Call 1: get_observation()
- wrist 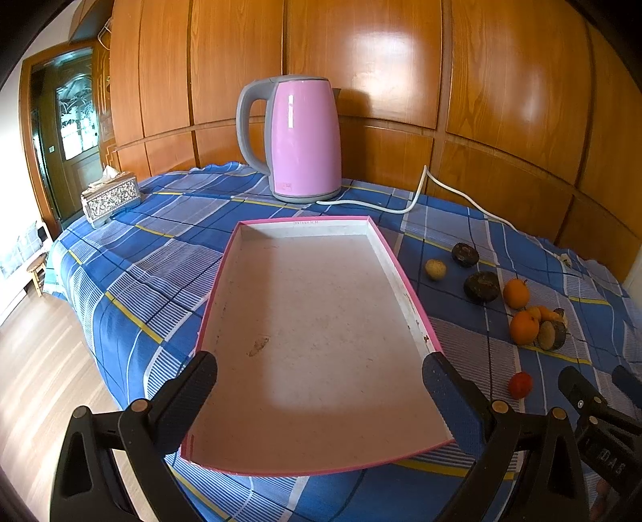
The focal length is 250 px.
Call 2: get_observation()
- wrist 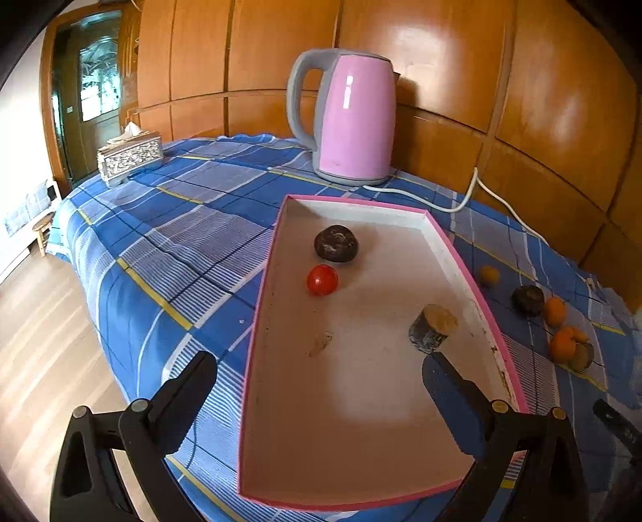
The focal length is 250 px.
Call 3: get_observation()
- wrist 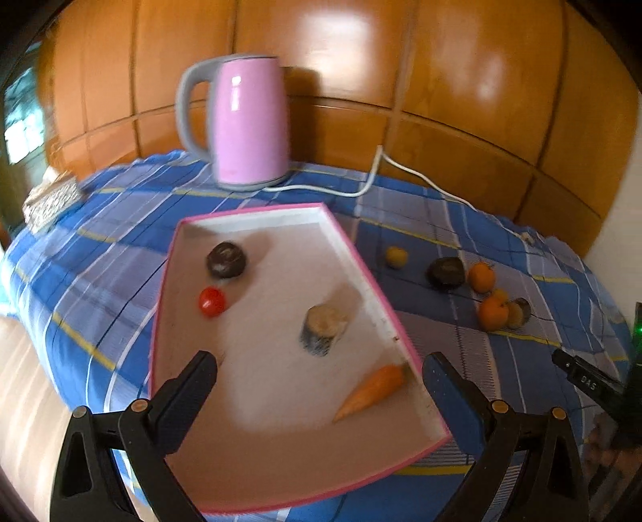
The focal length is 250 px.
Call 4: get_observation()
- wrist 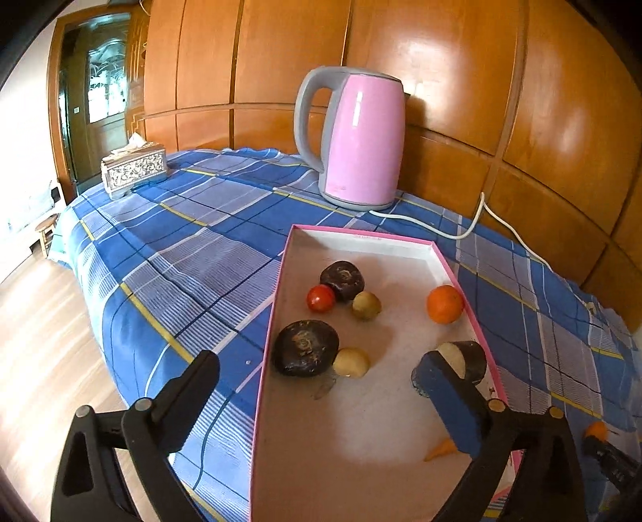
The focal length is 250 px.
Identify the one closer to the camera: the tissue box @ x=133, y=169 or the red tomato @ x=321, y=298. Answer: The red tomato is the nearer one.
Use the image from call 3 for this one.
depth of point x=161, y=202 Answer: I'd estimate 36.8 centimeters.
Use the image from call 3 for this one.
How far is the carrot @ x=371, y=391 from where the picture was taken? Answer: Somewhere near 15.6 centimeters.
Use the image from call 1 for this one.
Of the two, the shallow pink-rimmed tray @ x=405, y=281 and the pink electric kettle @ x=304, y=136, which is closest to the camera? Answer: The shallow pink-rimmed tray.
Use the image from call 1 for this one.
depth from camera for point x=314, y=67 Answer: 43.0 centimeters, roughly.
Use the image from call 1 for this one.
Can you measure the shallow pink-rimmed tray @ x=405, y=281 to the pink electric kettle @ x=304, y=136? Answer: They're about 30.3 centimeters apart.
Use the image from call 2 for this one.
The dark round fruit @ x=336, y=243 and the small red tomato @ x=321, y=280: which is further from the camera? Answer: The dark round fruit, it's more distant.
